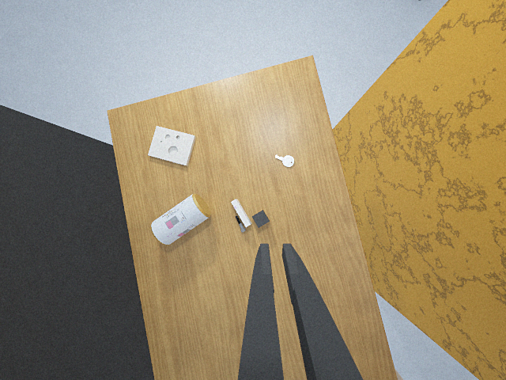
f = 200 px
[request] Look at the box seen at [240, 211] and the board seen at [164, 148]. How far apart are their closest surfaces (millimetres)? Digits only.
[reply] 148
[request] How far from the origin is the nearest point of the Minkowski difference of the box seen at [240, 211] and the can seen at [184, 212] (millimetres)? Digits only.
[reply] 57
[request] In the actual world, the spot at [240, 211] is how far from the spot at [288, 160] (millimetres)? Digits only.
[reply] 169
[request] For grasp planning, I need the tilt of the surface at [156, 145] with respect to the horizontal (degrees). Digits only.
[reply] 1
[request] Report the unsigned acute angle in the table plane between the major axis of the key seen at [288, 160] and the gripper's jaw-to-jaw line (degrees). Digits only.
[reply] 24
